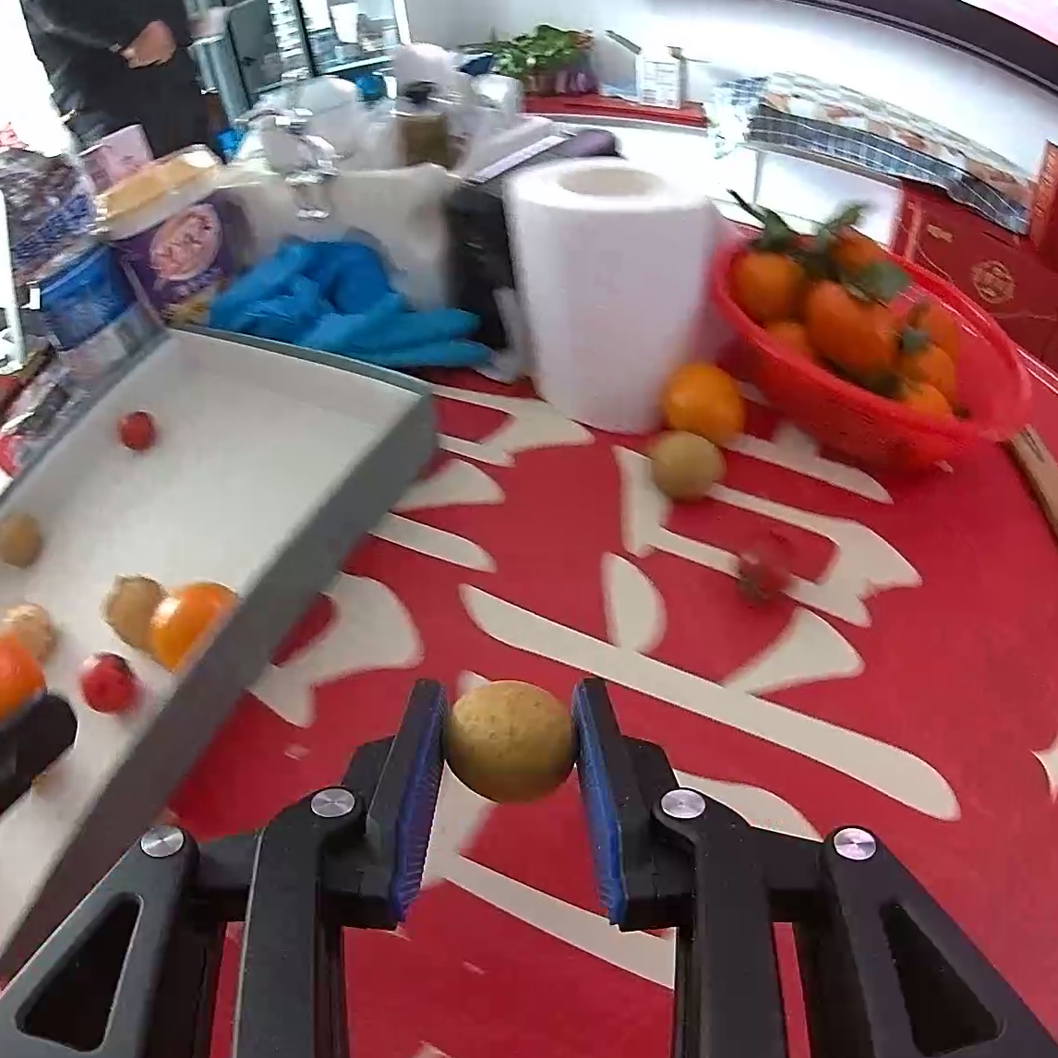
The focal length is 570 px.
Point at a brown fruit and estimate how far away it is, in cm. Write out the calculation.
Pixel: (686, 463)
Opposite edges: (651, 448), (714, 484)
Size in pixels = √((714 − 651)² + (484 − 448)²) = 73 px
Physical size ≈ 2.7 cm
Distance from the camera = focal length × physical size ÷ size in pixels = 570 × 2.7 ÷ 73 = 21.1 cm
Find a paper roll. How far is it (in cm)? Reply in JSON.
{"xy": [611, 286], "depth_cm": 19.1}
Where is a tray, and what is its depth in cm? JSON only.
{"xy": [283, 453], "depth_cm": 25.0}
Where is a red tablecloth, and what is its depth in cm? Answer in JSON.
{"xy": [826, 749], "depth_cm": 15.0}
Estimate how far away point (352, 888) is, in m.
0.06
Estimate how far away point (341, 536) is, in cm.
19.8
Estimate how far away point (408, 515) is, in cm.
22.3
